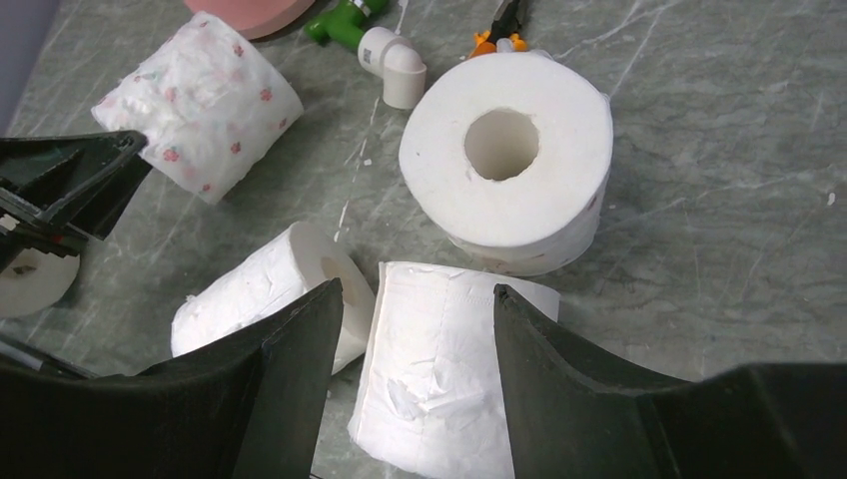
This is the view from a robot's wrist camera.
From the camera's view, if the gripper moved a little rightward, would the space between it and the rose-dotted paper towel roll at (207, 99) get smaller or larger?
larger

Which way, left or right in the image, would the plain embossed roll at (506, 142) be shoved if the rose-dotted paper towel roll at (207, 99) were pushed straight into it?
right

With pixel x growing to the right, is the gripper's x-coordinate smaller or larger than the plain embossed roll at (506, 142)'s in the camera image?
smaller

